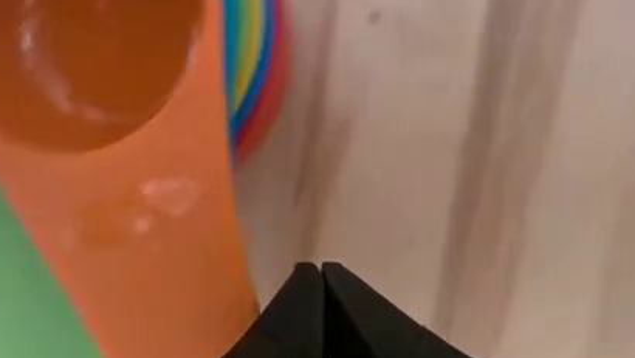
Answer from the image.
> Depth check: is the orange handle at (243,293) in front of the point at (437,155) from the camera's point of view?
Yep.
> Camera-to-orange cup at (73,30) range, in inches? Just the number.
4.3
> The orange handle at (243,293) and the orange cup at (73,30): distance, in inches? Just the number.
2.8
